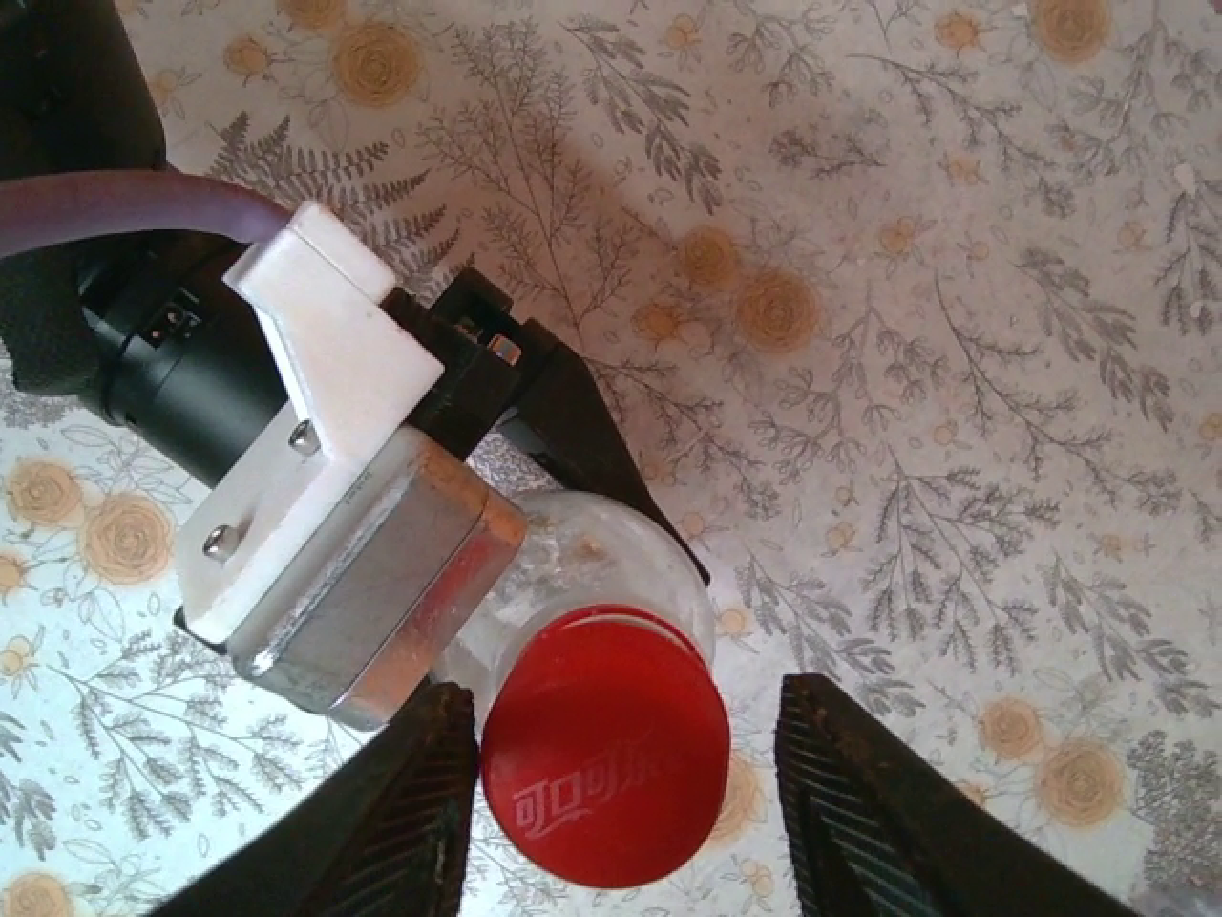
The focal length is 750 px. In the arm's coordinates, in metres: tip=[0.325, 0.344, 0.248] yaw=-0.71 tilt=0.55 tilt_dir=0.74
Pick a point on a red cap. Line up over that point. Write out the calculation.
Red cap: at (606, 747)
Going straight down, the gripper lands at: (629, 714)
Offset right in the picture ≈ -0.004 m
Offset up in the picture ≈ 0.000 m
Picture right, in the arm's axes = (cos(yaw), sin(yaw)) = (cos(-0.71), sin(-0.71)) = (0.758, -0.652)
Picture up, in the arm's axes = (-sin(yaw), cos(yaw)) = (0.652, 0.758)
Move = offset right × picture right + offset up × picture up = -0.004 × (0.758, -0.652) + 0.000 × (0.652, 0.758) = (-0.003, 0.003) m
Target = tip + move = (0.325, 0.344) + (-0.003, 0.003) = (0.322, 0.347) m
Length of the move = √((-0.003)² + 0.003²) = 0.004 m
Lined up to begin with (within 0.02 m)? 0.004 < 0.02, so yes
